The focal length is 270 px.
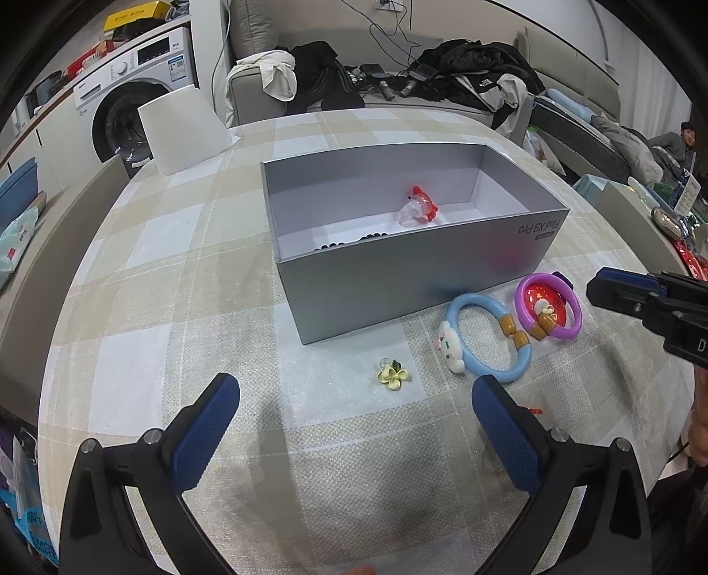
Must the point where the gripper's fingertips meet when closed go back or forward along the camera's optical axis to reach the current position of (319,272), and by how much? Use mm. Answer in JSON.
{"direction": "back", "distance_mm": 24}

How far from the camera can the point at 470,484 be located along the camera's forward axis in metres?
0.099

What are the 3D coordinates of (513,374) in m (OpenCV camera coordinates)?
(0.086, 0.039, 0.125)

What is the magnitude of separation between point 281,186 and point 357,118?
0.339 m

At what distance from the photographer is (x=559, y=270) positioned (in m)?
0.185

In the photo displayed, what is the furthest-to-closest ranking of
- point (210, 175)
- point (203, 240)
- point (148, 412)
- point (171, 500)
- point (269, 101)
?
point (269, 101)
point (210, 175)
point (203, 240)
point (148, 412)
point (171, 500)

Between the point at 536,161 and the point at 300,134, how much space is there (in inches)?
15.20

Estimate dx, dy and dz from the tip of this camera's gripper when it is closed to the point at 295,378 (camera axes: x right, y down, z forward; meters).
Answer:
(-0.029, 0.004, 0.003)

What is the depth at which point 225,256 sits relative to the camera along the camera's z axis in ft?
0.615

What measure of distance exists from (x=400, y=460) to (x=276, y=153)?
0.347 metres

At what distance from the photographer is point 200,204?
23.4cm

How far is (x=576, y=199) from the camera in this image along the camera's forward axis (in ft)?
0.899

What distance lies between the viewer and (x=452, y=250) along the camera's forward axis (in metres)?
0.122

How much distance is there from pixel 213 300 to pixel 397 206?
0.156 metres

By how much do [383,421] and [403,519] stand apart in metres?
0.050

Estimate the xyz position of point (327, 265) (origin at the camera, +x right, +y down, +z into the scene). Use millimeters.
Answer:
(-10, -14, 105)

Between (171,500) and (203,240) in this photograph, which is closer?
(171,500)

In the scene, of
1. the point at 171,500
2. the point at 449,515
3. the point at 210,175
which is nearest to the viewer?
the point at 171,500

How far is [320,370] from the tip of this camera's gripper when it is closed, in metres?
0.018

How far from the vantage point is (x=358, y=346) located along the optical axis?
14.5 centimetres

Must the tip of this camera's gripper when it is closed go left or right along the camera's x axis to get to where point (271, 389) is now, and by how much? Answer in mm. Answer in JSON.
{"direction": "left", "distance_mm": 42}

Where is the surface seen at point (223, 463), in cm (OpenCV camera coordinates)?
(-6.3, 7.8, 10.4)

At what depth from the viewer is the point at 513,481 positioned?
61 mm

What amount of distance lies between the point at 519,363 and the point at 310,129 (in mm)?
406

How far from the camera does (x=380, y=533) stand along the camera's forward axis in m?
0.087

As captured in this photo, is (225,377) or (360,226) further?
(360,226)
